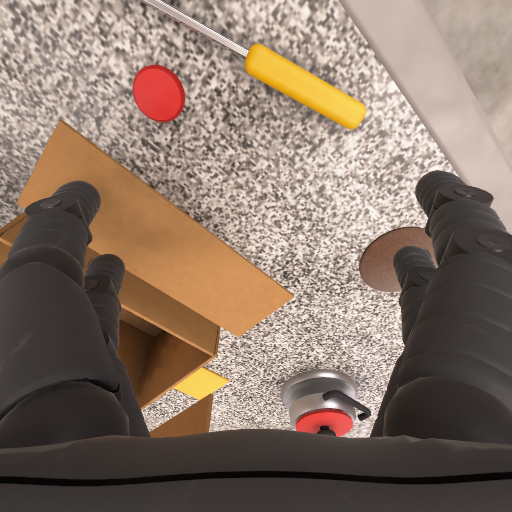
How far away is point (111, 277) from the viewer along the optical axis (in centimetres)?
13.2

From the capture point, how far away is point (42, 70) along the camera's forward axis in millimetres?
203

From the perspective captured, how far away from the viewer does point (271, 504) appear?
0.088 ft

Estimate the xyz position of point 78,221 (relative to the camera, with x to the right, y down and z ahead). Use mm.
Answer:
(-60, -12, 99)

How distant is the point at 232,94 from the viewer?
212mm

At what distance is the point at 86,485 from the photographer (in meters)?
0.031

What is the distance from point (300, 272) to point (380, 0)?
21.7 cm

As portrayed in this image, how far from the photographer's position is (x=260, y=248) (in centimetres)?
28.9

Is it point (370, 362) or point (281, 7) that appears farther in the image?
point (370, 362)

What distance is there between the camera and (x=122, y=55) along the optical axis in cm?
19.9

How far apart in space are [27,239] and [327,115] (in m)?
0.192

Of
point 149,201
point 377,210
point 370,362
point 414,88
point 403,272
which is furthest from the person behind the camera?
point 370,362

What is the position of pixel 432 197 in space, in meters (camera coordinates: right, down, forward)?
(0.064, -0.021, 0.108)

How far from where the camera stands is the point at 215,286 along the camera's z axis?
185 mm

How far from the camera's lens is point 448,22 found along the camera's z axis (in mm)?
911

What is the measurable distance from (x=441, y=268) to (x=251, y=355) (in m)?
0.343

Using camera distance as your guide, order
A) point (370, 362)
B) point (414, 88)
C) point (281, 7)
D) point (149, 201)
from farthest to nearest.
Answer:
point (370, 362)
point (414, 88)
point (281, 7)
point (149, 201)

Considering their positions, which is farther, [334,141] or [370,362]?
[370,362]

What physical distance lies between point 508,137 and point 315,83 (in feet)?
4.374

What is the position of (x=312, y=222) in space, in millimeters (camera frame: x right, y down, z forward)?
(52, -31, 272)

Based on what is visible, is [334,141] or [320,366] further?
[320,366]

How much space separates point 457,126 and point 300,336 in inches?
10.31

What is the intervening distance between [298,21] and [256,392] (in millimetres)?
432
